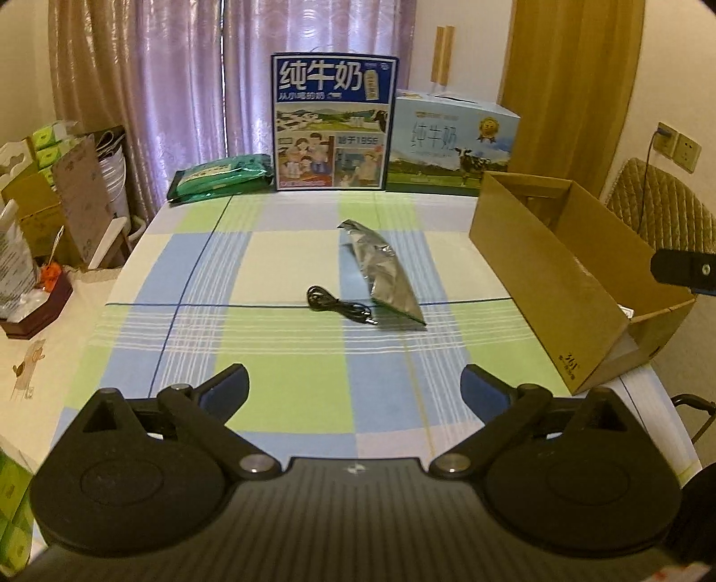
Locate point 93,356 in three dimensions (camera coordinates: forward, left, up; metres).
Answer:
(0.320, 0.332, -0.089)

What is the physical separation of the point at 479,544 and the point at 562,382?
15.52 inches

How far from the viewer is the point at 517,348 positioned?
0.39m

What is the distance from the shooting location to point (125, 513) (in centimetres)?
3.7

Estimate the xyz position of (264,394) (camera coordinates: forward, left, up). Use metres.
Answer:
(0.321, 0.094, -0.111)

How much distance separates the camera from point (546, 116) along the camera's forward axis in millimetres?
705

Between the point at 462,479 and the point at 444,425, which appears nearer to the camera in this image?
the point at 462,479

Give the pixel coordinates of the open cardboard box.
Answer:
[537,272]

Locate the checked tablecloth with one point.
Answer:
(291, 390)

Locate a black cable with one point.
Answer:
(338, 305)

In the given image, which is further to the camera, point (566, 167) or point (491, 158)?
point (566, 167)

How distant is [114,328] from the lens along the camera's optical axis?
1.176 feet

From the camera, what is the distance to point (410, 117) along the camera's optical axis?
22.47 inches

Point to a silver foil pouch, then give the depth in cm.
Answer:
(381, 272), 39.1 cm

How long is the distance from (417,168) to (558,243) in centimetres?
37.5

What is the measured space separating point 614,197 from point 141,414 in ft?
3.74

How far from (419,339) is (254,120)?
4.529ft

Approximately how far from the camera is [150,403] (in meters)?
0.08

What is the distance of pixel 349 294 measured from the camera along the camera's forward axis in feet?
1.46

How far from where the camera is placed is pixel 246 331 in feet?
1.26

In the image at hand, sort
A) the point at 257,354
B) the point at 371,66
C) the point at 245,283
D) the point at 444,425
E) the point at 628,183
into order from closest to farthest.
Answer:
the point at 444,425 < the point at 257,354 < the point at 245,283 < the point at 371,66 < the point at 628,183
